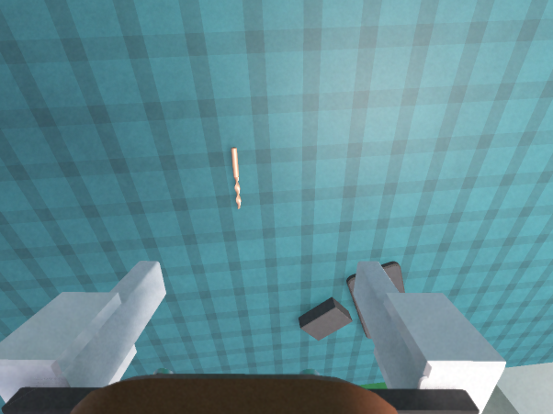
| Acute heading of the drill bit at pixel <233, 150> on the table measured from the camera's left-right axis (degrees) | 90 |
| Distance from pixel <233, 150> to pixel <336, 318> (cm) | 26.1 |
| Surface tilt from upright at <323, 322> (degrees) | 90 |
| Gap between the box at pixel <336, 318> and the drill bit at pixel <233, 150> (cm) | 18.8 |
